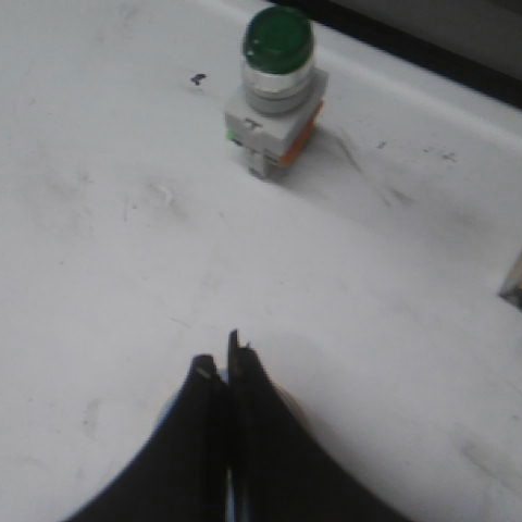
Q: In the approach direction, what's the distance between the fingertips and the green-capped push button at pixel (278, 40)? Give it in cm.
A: Approximately 10.4 cm.
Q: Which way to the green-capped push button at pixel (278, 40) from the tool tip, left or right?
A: From what I can see, right.
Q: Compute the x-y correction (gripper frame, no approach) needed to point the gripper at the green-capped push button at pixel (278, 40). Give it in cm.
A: Shift 1.8 cm right and 7.3 cm up.
